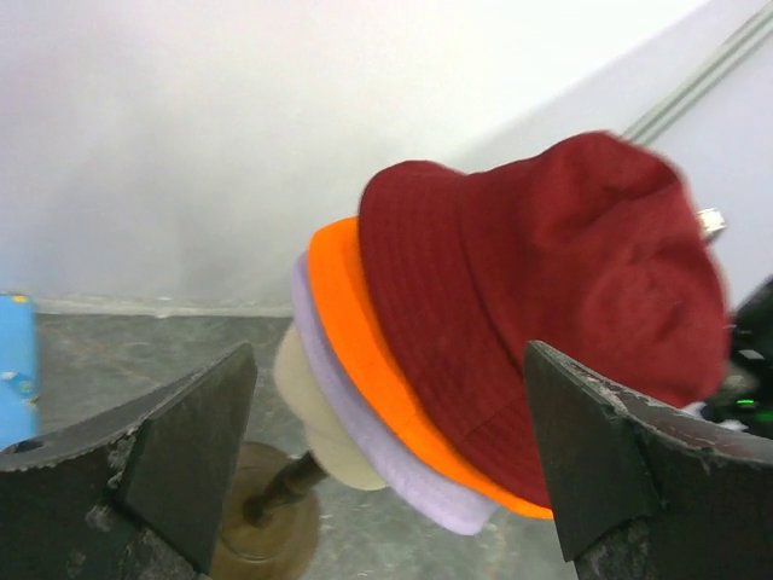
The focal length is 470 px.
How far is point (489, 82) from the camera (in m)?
0.529
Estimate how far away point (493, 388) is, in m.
0.220
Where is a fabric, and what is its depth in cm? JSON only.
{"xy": [336, 278], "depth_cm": 25.5}
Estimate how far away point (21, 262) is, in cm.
44.5
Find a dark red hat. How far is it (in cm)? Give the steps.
Location: (570, 247)
Edges: (399, 362), (704, 248)
Apparent size = sqrt((704 - 399)**2 + (362 - 248)**2) = 326 px
True size ~ 15.5 cm
Distance from the camera = focal length * true size / apparent size = 470 * 15.5 / 326 = 22.3 cm
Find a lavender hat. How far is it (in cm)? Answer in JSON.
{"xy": [457, 508], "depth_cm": 24.3}
